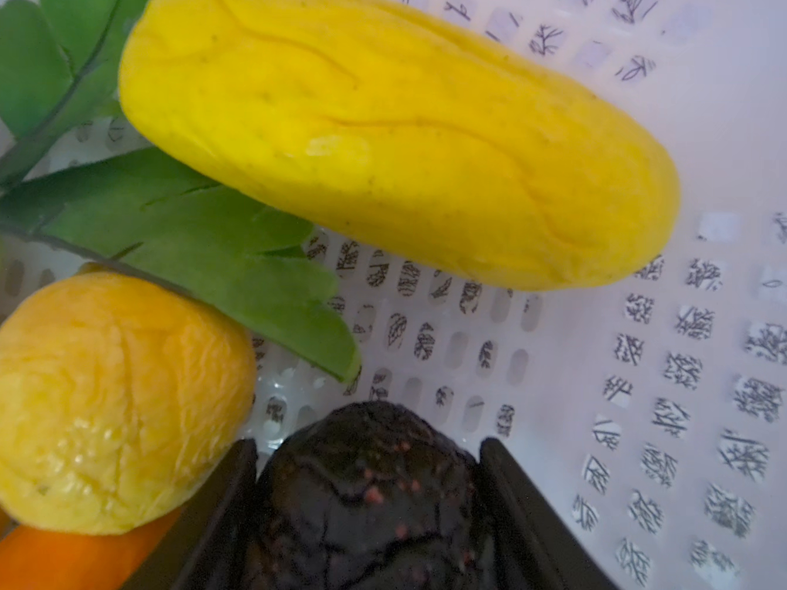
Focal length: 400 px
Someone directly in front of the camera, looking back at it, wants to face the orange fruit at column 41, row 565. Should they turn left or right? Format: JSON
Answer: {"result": "right"}
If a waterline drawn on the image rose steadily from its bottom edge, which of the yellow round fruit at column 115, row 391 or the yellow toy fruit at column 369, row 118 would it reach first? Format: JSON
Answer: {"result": "the yellow round fruit"}
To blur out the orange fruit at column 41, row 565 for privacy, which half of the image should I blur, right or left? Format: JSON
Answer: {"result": "left"}
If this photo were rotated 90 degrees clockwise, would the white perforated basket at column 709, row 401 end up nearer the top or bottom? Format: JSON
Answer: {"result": "bottom"}
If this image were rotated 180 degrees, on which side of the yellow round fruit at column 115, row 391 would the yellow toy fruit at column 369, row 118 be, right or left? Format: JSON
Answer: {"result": "left"}
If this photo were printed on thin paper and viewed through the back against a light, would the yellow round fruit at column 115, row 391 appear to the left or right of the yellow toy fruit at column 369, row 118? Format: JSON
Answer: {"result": "right"}
